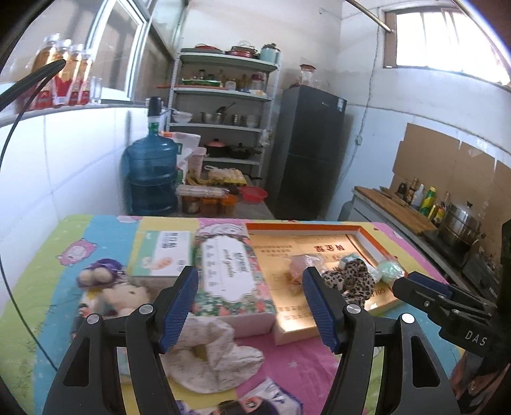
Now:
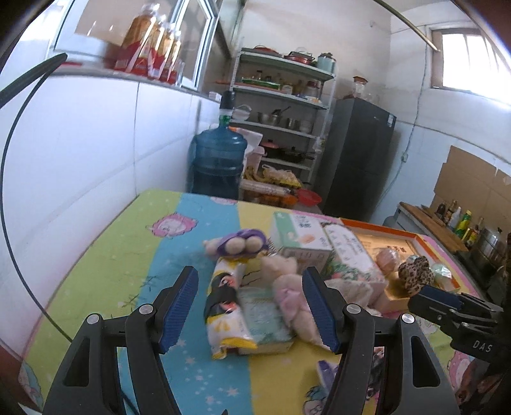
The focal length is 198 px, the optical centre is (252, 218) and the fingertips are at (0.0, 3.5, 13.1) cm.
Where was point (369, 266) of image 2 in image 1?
[246, 292]
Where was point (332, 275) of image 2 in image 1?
[192, 305]
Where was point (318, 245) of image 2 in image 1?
[169, 270]
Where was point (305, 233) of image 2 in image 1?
[163, 256]
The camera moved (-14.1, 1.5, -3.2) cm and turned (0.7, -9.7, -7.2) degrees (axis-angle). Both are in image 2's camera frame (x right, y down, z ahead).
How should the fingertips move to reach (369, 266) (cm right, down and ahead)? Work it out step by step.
Match in image 1: (246, 292)
Lens distortion: too large to triangulate
Depth by eye ~ 22.5 cm
Right of the camera ~ 15.7 cm
Down from the camera ~ 6.5 cm
Offset = (right, down, depth) - fingertips = (15.7, 6.5, 22.5) - (0.0, 3.5, 13.1) = (15.7, 3.0, 9.4) cm
Between the fingers? no
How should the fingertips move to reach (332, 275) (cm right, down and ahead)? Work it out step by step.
Match in image 1: (192, 305)
Lens distortion: too large to triangulate
Depth by eye ~ 22.4 cm
Right of the camera ~ 10.0 cm
Down from the camera ~ 7.1 cm
Offset = (right, down, depth) - fingertips = (10.0, 7.1, 22.4) - (0.0, 3.5, 13.1) = (10.0, 3.6, 9.3) cm
Between the fingers? no
